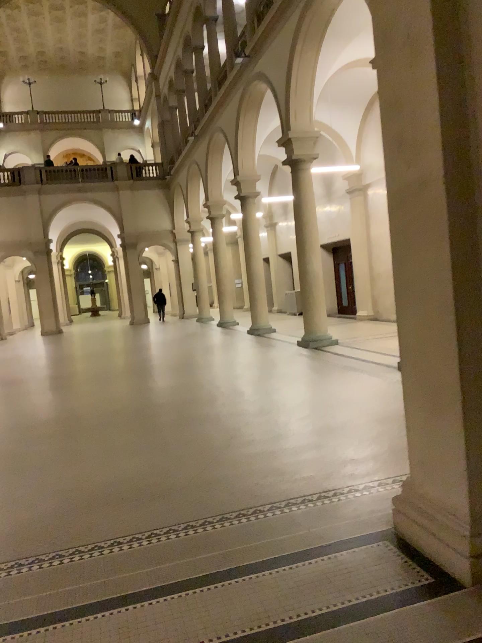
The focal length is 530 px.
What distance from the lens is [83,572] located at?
10.4ft

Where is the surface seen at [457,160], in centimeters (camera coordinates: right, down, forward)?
(108, -77, 266)

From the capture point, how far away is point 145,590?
291 cm

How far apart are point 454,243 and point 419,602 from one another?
1757 millimetres

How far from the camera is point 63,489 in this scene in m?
4.50

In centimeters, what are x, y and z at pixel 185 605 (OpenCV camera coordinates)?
(-28, 149, 273)

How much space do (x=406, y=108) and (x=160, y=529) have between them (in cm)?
305

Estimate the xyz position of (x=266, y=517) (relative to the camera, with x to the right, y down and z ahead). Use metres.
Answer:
(0.18, 1.39, 3.65)

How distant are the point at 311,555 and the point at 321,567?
146mm

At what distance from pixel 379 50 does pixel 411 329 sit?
1.64 m

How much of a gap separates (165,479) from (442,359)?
2683 mm

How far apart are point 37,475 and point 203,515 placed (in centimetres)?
192

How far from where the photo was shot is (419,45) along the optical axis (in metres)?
2.70

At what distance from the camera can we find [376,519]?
3424mm

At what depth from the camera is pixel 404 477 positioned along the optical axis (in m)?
3.66

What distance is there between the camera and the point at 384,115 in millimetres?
3064

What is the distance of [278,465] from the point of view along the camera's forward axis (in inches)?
181

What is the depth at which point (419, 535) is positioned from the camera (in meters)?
3.02
